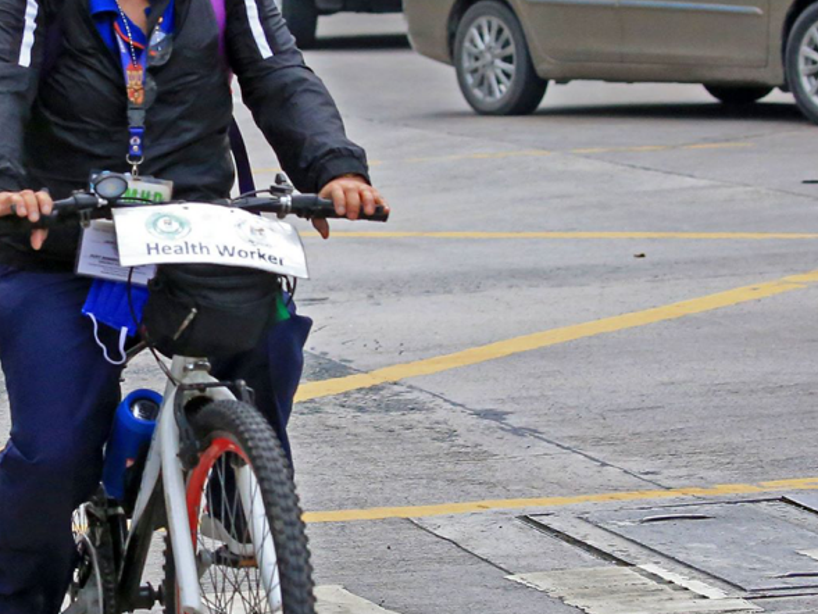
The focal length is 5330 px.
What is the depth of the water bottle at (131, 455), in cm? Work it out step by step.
Edge pixels: (145, 388), (110, 500)
True size ≈ 19.6 cm
Size in the image = √((145 − 110)² + (500 − 388)²) = 117 px
Distance = focal length × true size ÷ size in the image = 5330 × 19.6 ÷ 117 = 892.9 cm
